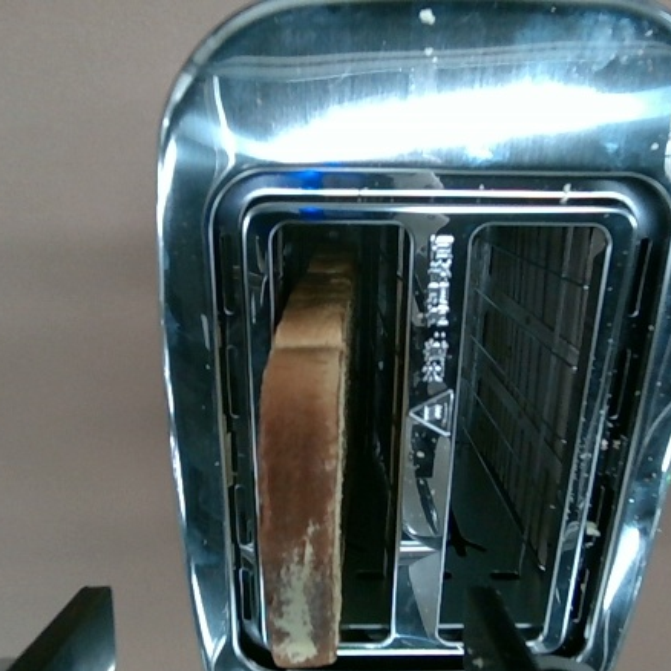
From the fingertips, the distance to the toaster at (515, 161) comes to 12.9 centimeters.
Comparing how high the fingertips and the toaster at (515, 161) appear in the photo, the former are lower.
